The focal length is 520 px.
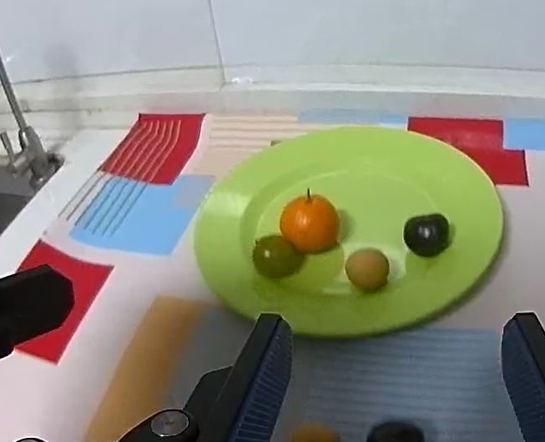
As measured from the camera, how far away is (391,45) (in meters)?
0.43

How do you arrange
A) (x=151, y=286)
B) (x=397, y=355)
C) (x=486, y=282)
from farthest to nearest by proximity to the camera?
(x=151, y=286)
(x=486, y=282)
(x=397, y=355)

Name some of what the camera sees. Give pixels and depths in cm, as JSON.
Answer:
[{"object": "green plate", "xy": [473, 198], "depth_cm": 34.6}]

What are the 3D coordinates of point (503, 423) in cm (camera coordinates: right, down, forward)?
(11.5, 10.9, 23.4)

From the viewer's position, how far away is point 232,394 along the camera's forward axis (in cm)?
9.4

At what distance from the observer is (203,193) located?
1.449ft

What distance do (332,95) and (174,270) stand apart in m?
0.22

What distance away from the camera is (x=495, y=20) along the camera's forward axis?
0.38 m

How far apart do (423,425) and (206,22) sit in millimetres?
401

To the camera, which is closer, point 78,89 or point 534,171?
point 534,171

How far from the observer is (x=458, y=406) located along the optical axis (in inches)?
9.80

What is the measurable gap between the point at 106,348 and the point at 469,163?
29.8cm

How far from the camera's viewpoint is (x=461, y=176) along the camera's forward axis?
0.37 meters

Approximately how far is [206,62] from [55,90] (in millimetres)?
223

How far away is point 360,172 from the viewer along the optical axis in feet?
1.35

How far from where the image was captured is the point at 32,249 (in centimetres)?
40.3

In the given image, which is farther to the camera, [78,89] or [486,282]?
[78,89]

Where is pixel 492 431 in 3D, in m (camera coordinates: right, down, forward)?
(0.108, 0.112, 0.232)
